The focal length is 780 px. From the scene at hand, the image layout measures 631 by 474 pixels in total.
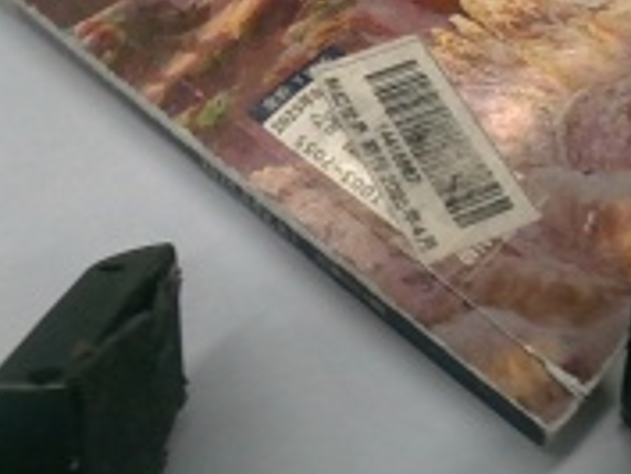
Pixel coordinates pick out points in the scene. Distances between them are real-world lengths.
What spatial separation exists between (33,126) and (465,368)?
3.23 inches

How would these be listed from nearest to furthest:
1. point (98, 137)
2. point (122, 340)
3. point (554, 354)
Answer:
point (122, 340) < point (554, 354) < point (98, 137)

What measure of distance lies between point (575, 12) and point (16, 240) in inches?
4.03

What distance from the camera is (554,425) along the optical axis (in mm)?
101

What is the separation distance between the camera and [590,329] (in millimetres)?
107

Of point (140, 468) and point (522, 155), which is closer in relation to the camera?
point (140, 468)

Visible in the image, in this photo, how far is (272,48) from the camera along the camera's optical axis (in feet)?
0.440

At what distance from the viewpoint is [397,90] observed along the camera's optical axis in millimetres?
128

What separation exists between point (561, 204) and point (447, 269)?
0.021m

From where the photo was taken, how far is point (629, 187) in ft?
0.389

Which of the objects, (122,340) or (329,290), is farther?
(329,290)

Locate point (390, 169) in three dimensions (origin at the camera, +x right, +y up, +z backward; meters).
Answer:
(0.012, 0.010, -0.120)

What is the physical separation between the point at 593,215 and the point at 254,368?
0.055 meters

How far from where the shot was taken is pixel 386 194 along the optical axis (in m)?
0.118

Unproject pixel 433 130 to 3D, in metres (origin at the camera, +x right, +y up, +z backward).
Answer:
(0.019, 0.017, -0.124)

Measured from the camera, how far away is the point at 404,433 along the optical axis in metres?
0.104

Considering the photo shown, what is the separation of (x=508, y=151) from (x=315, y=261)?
1.38 inches

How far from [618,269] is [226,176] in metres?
0.061

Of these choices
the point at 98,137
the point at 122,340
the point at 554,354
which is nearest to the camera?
the point at 122,340

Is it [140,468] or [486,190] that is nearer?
[140,468]

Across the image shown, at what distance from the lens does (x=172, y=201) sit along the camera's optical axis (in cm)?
12.4

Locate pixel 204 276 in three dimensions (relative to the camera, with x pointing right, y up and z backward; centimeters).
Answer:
(-1.7, -0.6, -11.7)

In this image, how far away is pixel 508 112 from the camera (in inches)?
4.94
